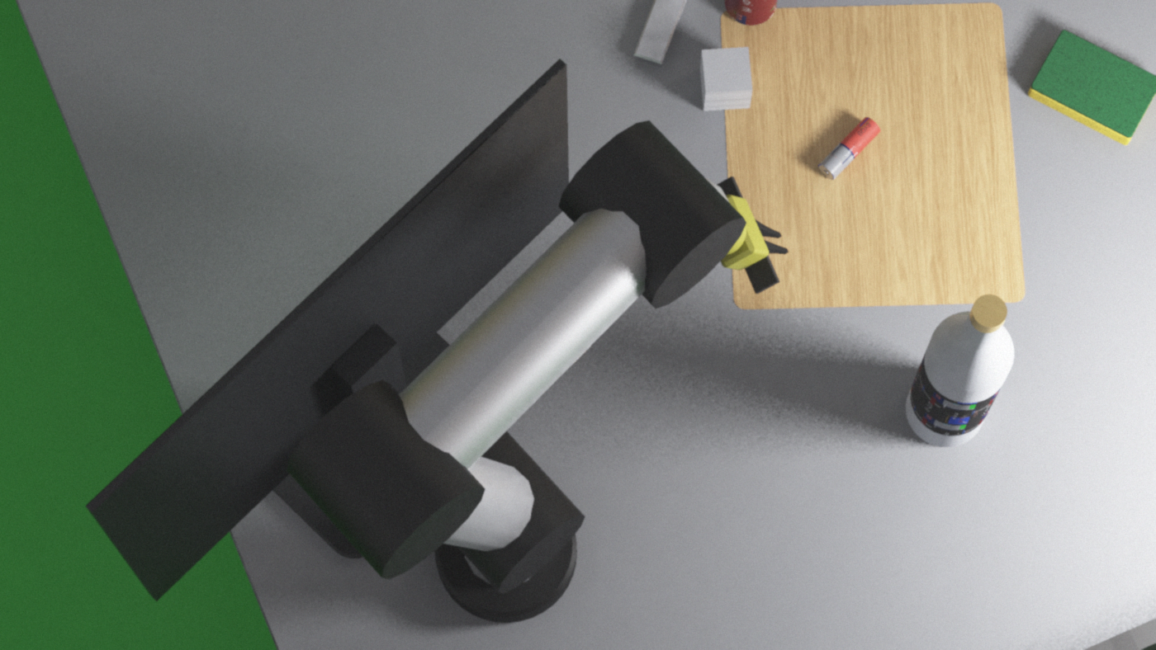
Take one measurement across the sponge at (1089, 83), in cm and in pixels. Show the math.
Actual size ≈ 11.1 cm
Edge pixels: (1045, 61), (1145, 113)
Apparent size = √((1145 − 1045)² + (113 − 61)²) = 113 px
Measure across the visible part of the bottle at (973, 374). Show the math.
Actual size ≈ 7.4 cm
Edge pixels: (926, 351), (1000, 388)
Apparent size = √((1000 − 926)² + (388 − 351)²) = 83 px
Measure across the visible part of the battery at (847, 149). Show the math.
Actual size ≈ 7.5 cm
Edge pixels: (824, 174), (874, 122)
Apparent size = √((874 − 824)² + (174 − 122)²) = 72 px
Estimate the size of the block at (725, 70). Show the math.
Actual size ≈ 6.0 cm
Edge pixels: (724, 49), (728, 109)
Apparent size = √((728 − 724)² + (109 − 49)²) = 60 px
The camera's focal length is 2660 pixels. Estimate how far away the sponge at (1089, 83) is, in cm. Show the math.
Distance from the camera = focal length × actual size ÷ apparent size = 2660 × 11.1 ÷ 113 = 261.3 cm
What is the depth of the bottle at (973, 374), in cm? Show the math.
Distance from the camera = focal length × actual size ÷ apparent size = 2660 × 7.4 ÷ 83 = 237.2 cm
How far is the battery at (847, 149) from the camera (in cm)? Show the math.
Distance from the camera = focal length × actual size ÷ apparent size = 2660 × 7.5 ÷ 72 = 277.1 cm
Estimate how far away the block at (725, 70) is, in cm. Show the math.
Distance from the camera = focal length × actual size ÷ apparent size = 2660 × 6.0 ÷ 60 = 266.0 cm
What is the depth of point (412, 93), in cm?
267.4
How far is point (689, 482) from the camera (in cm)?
254.7
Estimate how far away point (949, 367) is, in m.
2.370
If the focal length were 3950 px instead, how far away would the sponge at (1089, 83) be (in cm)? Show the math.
Distance from the camera = focal length × actual size ÷ apparent size = 3950 × 11.1 ÷ 113 = 388.0 cm
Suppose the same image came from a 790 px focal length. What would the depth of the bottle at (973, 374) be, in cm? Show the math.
Distance from the camera = focal length × actual size ÷ apparent size = 790 × 7.4 ÷ 83 = 70.4 cm
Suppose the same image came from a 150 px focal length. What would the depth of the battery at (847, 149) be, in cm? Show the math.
Distance from the camera = focal length × actual size ÷ apparent size = 150 × 7.5 ÷ 72 = 15.6 cm
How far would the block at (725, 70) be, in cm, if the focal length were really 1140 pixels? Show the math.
Distance from the camera = focal length × actual size ÷ apparent size = 1140 × 6.0 ÷ 60 = 114.0 cm
